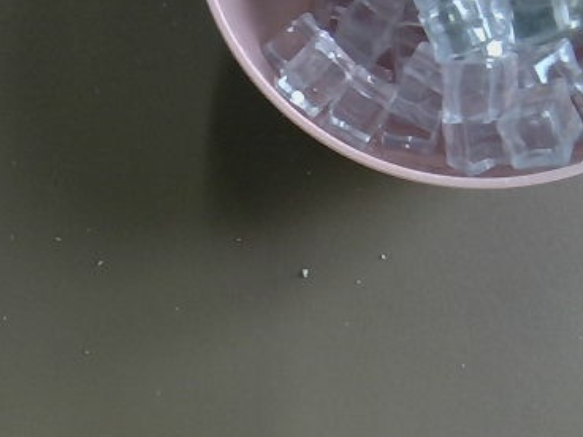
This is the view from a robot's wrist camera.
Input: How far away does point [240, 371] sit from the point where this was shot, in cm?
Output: Close to 34.8 centimeters.
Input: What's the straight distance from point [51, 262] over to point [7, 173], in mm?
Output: They're about 50 millimeters apart.
